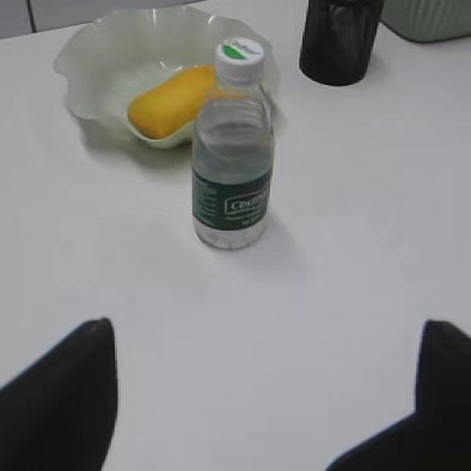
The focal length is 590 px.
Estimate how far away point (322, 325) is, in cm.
42.5
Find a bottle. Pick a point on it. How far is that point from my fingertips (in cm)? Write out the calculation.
Where the fingertips would meet: at (262, 359), depth ≈ 12.0 cm
Bottle: at (233, 145), depth ≈ 39.6 cm
Forward = object depth - fingertip depth = 39.6 - 12.0 = 27.6 cm
Right of the fingertips ≈ -1.4 cm
Down from the fingertips ≈ -7.2 cm
Straight-line distance = √(forward² + right² + down²) = √(27.6² + (-1.4)² + (-7.2)²) = 28.6 cm
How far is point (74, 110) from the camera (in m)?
0.511
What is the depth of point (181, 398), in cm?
37.9
